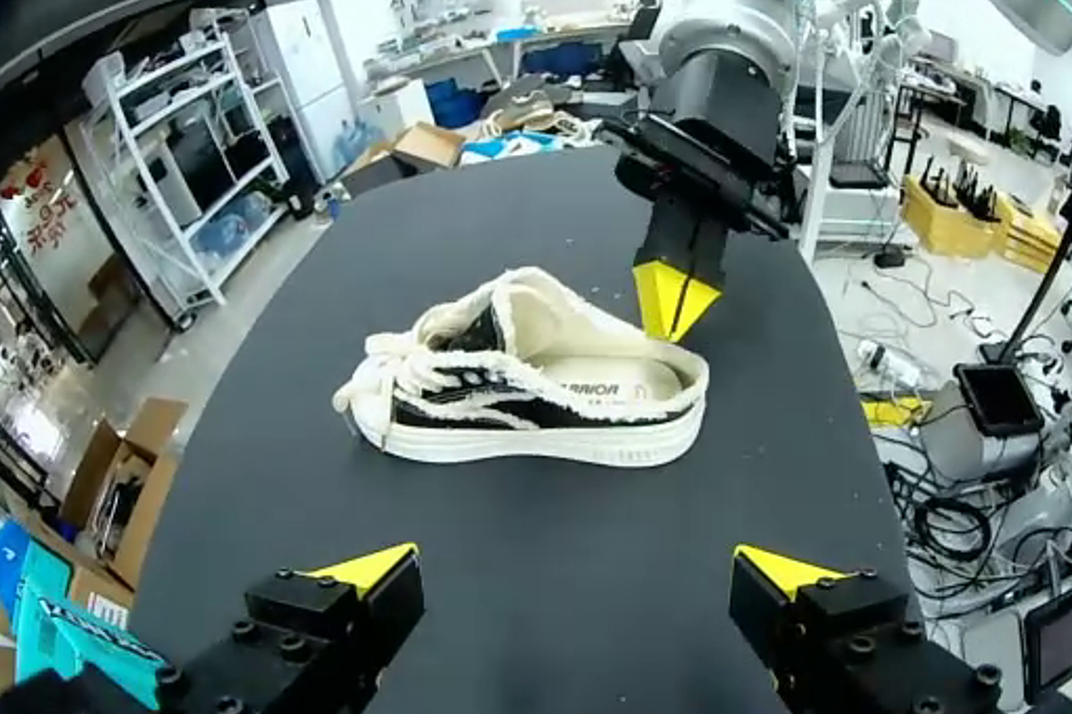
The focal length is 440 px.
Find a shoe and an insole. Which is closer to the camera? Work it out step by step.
Shoe: pixel (512, 370), depth ~ 23.5 cm
Insole: pixel (624, 381), depth ~ 31.3 cm
Compare the depths: 23.5 < 31.3
Closer: shoe
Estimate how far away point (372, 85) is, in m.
3.287
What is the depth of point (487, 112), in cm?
126.3
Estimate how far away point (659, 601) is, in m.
0.230
